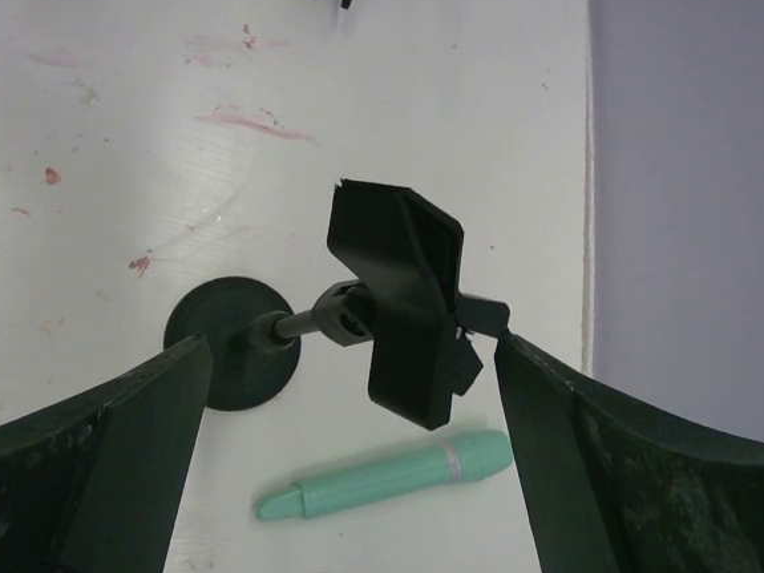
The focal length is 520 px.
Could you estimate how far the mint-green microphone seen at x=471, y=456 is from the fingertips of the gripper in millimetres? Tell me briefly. 356 mm.
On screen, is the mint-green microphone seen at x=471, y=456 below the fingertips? Yes.
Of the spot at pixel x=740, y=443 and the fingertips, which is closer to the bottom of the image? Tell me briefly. The spot at pixel x=740, y=443 is nearer the bottom of the image than the fingertips.
